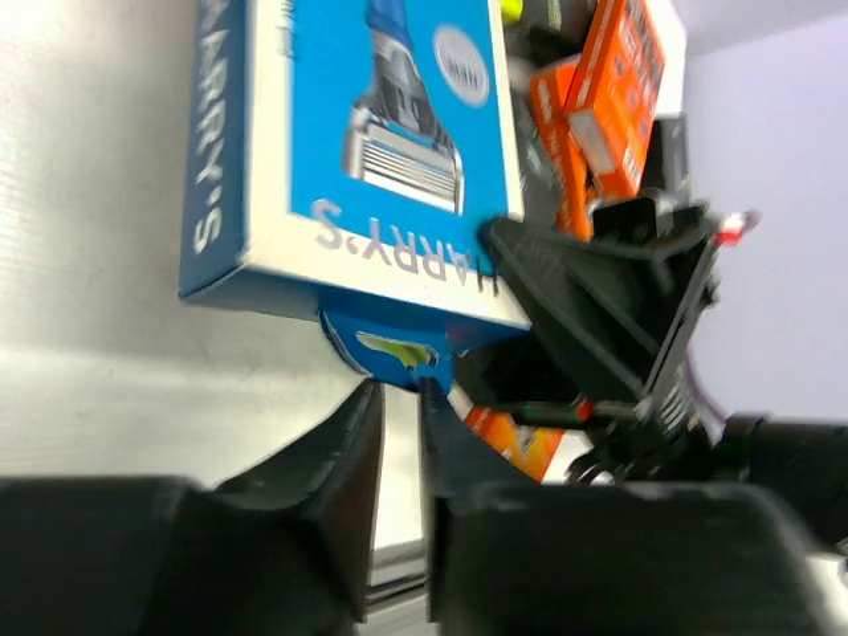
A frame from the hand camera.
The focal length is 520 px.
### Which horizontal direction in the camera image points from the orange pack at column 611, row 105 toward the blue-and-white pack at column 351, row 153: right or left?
left

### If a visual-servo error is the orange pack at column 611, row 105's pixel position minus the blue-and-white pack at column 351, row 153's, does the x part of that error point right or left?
right

